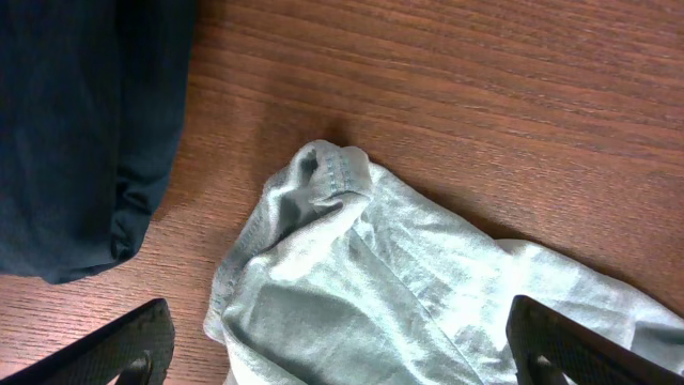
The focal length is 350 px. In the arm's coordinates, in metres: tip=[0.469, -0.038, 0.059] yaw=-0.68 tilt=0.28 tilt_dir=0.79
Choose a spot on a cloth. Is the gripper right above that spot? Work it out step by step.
Cloth: pixel (364, 288)
Going straight down, the gripper lands at: (338, 245)
Error right in the picture ≈ 0.013 m
Error up in the picture ≈ -0.022 m
Picture right, in the arm's axes = (cos(yaw), sin(yaw)) = (cos(-0.68), sin(-0.68)) = (0.778, -0.629)
Picture up, in the arm's axes = (-sin(yaw), cos(yaw)) = (0.629, 0.778)
Move = error right * picture right + error up * picture up = 0.013 * (0.778, -0.629) + (-0.022) * (0.629, 0.778) = (-0.004, -0.025) m
Goal = tip + move = (0.469, -0.038) + (-0.004, -0.025) = (0.465, -0.063) m
Distance to move = sqrt((-0.004)^2 + (-0.025)^2) = 0.025 m
Lined up (within 0.02 m)? 0.025 >= 0.02, so no
